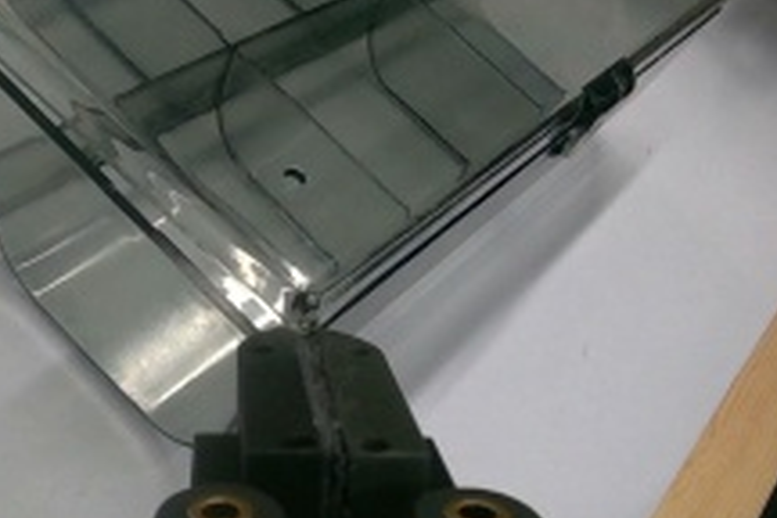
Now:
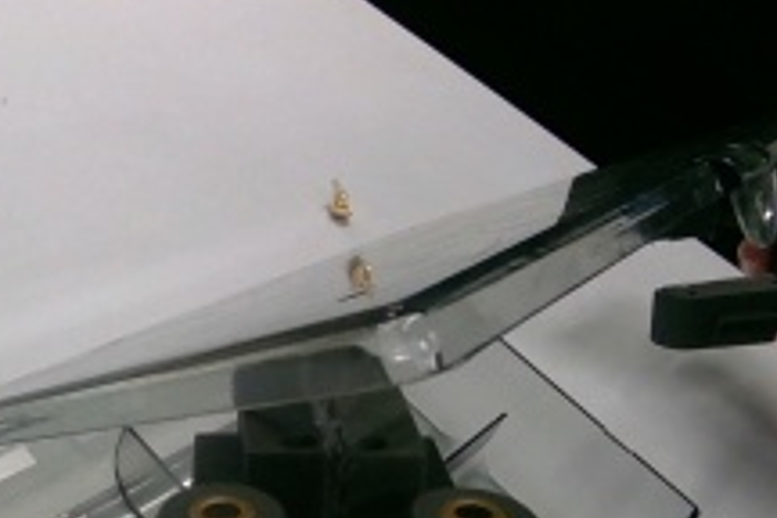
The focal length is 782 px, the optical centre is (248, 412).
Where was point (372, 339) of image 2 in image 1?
moved
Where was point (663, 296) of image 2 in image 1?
out of view
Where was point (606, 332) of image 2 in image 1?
out of view
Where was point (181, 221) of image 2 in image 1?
out of view
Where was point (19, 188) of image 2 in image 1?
out of view
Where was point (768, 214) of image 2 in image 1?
out of view
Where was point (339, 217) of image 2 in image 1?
out of view
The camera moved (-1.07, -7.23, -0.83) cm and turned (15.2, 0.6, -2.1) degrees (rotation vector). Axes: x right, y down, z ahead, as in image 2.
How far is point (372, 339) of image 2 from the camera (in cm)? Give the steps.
Same point in image 1: it moved, so can't triangulate
Estimated depth ≈ 7.7 cm
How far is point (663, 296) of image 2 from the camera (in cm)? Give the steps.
Same point in image 1: out of view, so can't triangulate
Estimated depth ≈ 27.5 cm
